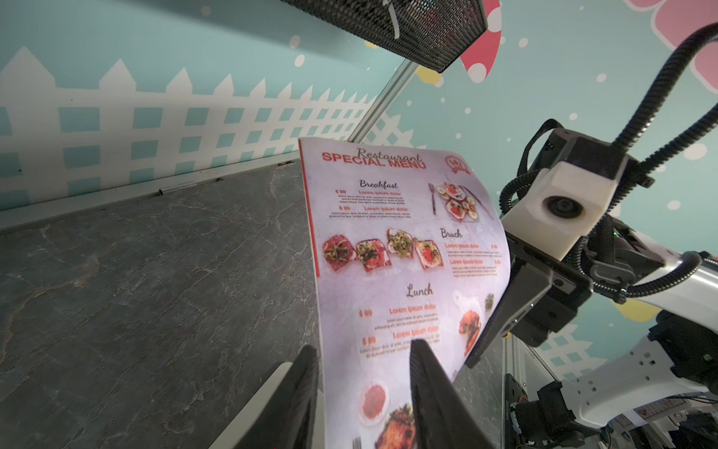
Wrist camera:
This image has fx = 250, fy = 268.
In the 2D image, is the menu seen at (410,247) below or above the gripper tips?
In the 2D image, the menu seen at (410,247) is above the gripper tips.
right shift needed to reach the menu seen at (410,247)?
Yes
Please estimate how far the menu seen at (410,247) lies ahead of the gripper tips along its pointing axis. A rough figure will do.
5 cm from the fingertips.
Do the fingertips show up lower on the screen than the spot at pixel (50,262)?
Yes.
